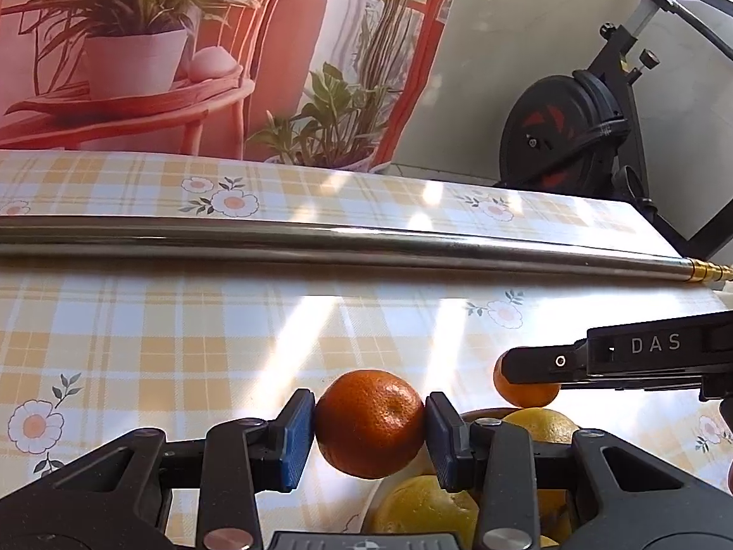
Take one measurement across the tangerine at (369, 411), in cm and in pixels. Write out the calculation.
Actual size ≈ 3.2 cm
Edge pixels: (369, 369), (369, 478)
Size in pixels = 478 - 369 = 109 px
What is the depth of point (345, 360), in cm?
27.7
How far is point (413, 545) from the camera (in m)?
0.059
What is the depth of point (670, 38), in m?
1.085
